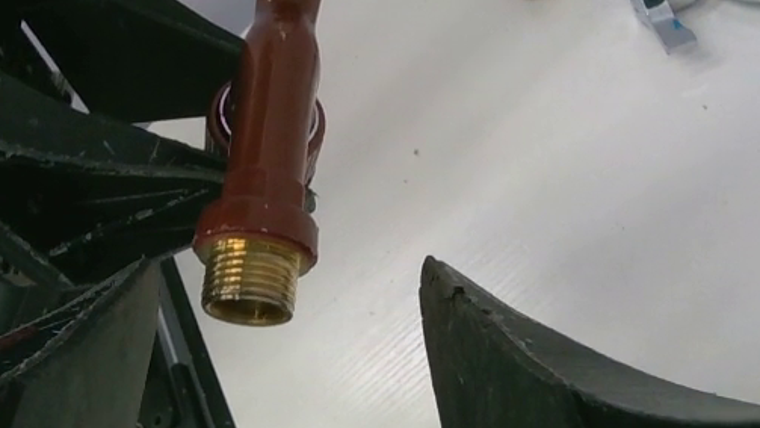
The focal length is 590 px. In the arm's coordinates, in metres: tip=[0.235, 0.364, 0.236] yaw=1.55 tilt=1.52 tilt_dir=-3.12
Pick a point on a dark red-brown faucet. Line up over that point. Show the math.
Dark red-brown faucet: pixel (256, 239)
Going straight down, the gripper lands at: (290, 275)
Gap right in the picture ≈ 0.010 m, after correcting for the viewing angle (in raw pixels, the point is left of the landing spot)
Gap up in the picture ≈ -0.007 m, after correcting for the viewing angle (in raw pixels, the point is above the landing spot)
Picture right, in the arm's axes = (cos(yaw), sin(yaw)) = (cos(1.55), sin(1.55)) = (0.021, 1.000)
Picture up, in the arm's axes = (-sin(yaw), cos(yaw)) = (-1.000, 0.021)
Move = gap right * picture right + gap up * picture up = 0.010 * (0.021, 1.000) + (-0.007) * (-1.000, 0.021) = (0.007, 0.010) m
Goal = tip + move = (0.235, 0.364) + (0.007, 0.010) = (0.242, 0.374) m
Distance to move = sqrt(0.007^2 + 0.010^2) = 0.012 m
Lined up before the move (within 0.02 m)? 0.012 < 0.02, so yes
